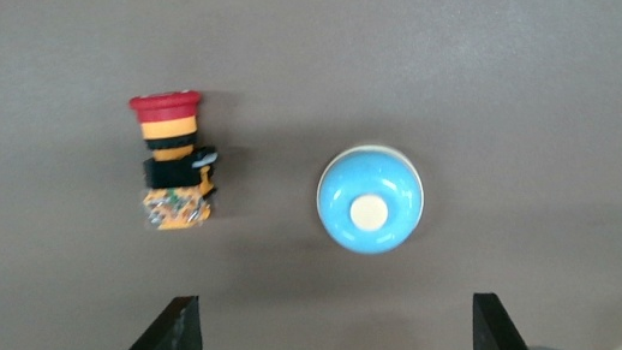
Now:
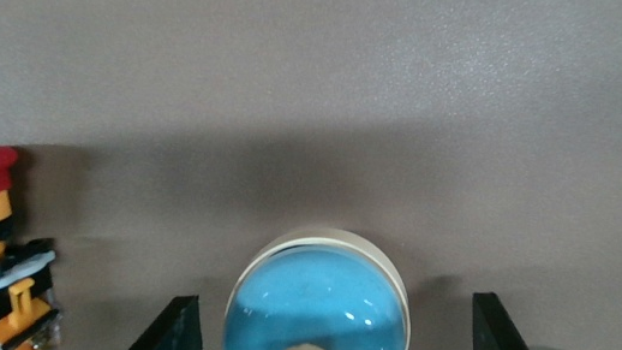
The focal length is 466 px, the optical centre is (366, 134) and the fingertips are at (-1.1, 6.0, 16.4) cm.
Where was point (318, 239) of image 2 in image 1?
[373, 148]
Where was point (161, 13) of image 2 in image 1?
[280, 15]
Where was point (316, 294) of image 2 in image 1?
[374, 172]
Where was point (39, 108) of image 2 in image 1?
[209, 70]
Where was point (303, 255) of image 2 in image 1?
[366, 154]
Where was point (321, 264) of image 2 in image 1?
[376, 158]
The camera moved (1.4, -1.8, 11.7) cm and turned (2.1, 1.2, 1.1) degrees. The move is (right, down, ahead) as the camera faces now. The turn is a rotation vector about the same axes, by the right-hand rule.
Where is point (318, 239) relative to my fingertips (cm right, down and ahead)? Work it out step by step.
Same point in image 1: (373, 148)
Lens distortion: small
With the camera's turn undone = (373, 148) rotated by (-2.1, -1.2, -1.1) degrees = (364, 165)
Shift in y = 165 - 239 = -74 px
Pixels from centre = 165 - 134 = 31 px
Depth = (focal length · move down - pixels from centre · move ahead) / shift = (466 · (-1.8) - 31 · 11.7) / (-74) = (-838.8 - 362.7) / (-74) = -1201.5 / (-74) = 16.2 cm
Right of the camera = (x - centre x) · depth / focal length = (318 - 366) · 16.2 / 466 = -1.7 cm
Down from the camera = (y - centre y) · depth / focal length = (239 - 134) · 16.2 / 466 = 3.7 cm
From the fingertips = (right, down, depth) - fingertips = (-1.7, 3.7, 16.2) - (-1.1, 6.0, 16.4) = (-0.6, -2.3, -0.2) cm
Is that point where the fingertips would close? no
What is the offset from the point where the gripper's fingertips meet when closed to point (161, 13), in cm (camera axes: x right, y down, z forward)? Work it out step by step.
Same point in image 1: (280, 15)
Lens distortion: small
With the camera's turn undone = (280, 15) rotated by (-2.1, -1.2, -1.1) degrees = (269, 34)
Shift in x = 269 - 161 = 108 px
Pixels from centre = 269 - 366 = -97 px
Depth = (focal length · move right - pixels from centre · move ahead) / shift = (466 · 1.4 - (-97) · 11.7) / 108 = (652.4 - (-1134.9)) / 108 = 1787.3 / 108 = 16.5 cm
Right of the camera = (x - centre x) · depth / focal length = (161 - 366) · 16.5 / 466 = -7.3 cm
Down from the camera = (y - centre y) · depth / focal length = (13 - 134) · 16.5 / 466 = -4.3 cm
From the fingertips = (right, down, depth) - fingertips = (-7.3, -4.3, 16.5) - (-1.1, 6.0, 16.4) = (-6.2, -10.3, 0.1) cm
Is that point where the fingertips would close? no
